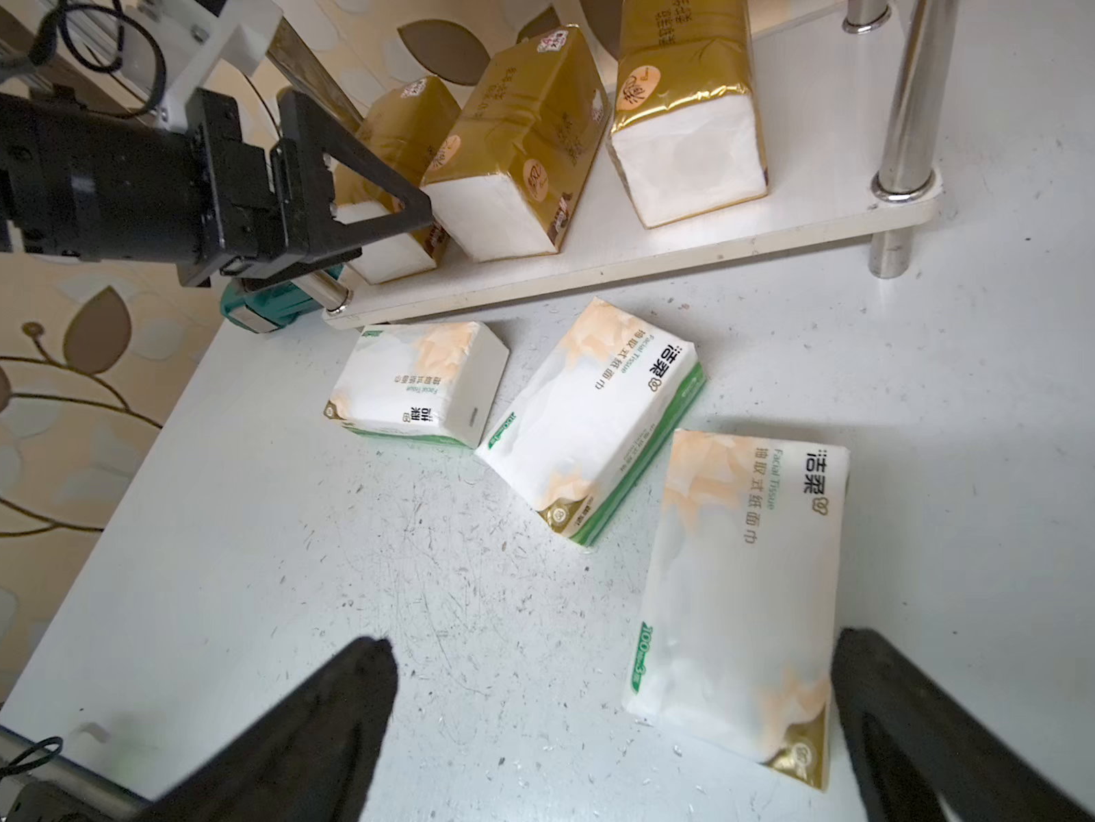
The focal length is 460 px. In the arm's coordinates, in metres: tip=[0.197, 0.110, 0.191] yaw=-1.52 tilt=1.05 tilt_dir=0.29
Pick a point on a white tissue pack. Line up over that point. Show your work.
White tissue pack: pixel (727, 677)
Where the gripper would land: (721, 682)
Offset right in the image ≈ 0.003 m
Offset up in the image ≈ 0.002 m
Image right, in the arm's axes = (cos(yaw), sin(yaw)) = (cos(-1.52), sin(-1.52)) = (0.051, -0.999)
Image up, in the arm's axes = (-sin(yaw), cos(yaw)) = (0.999, 0.051)
Move = offset right * image right + offset up * image up = 0.003 * (0.051, -0.999) + 0.002 * (0.999, 0.051) = (0.002, -0.003) m
New position = tip + move = (0.197, 0.110) + (0.002, -0.003) = (0.199, 0.107) m
Length of the move = sqrt(0.002^2 + (-0.003)^2) = 0.004 m
Lined up before moving (within 0.02 m)? 0.004 < 0.02, so yes
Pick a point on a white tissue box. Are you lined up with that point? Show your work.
White tissue box: pixel (577, 438)
Where the gripper would land: (721, 682)
Offset right in the image ≈ -0.074 m
Offset up in the image ≈ 0.124 m
Image right, in the arm's axes = (cos(yaw), sin(yaw)) = (cos(-1.52), sin(-1.52)) = (0.051, -0.999)
Image up, in the arm's axes = (-sin(yaw), cos(yaw)) = (0.999, 0.051)
Move = offset right * image right + offset up * image up = -0.074 * (0.051, -0.999) + 0.124 * (0.999, 0.051) = (0.120, 0.080) m
New position = tip + move = (0.197, 0.110) + (0.120, 0.080) = (0.317, 0.190) m
Length of the move = sqrt(0.120^2 + 0.080^2) = 0.144 m
Lined up (within 0.02 m)? 0.144 >= 0.02, so no
